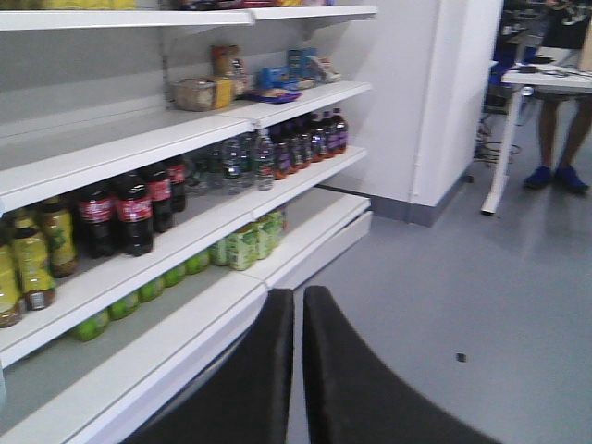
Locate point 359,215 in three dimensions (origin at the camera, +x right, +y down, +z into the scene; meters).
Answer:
(0.313, 0.041, 2.197)

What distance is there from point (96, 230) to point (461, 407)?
108.6 centimetres

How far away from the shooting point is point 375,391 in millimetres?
72

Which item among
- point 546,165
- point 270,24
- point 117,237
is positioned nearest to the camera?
point 117,237

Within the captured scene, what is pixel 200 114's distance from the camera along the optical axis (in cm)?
144.4

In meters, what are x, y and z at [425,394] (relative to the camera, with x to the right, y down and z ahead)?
(0.378, 0.540, 1.331)

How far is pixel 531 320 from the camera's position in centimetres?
164.6

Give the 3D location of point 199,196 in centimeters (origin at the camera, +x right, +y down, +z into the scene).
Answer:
(-33.1, -3.8, 159.9)

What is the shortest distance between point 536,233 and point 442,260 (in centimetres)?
61.1

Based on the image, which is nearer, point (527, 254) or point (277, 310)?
point (277, 310)

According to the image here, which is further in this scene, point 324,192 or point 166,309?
point 324,192

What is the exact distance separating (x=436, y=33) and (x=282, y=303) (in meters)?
2.160

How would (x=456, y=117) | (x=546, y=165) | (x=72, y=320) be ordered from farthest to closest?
(x=546, y=165) > (x=456, y=117) > (x=72, y=320)

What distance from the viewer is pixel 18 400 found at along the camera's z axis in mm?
1093

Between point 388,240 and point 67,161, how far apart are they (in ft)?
5.004

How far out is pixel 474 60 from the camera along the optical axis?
7.518 feet

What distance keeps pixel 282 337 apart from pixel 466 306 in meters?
1.778

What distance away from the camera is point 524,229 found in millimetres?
2316

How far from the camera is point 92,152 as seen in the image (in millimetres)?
1102

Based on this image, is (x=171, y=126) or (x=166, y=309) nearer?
(x=171, y=126)

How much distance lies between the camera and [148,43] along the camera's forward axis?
4.484ft

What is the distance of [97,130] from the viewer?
1257 millimetres

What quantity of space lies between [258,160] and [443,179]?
1174 millimetres
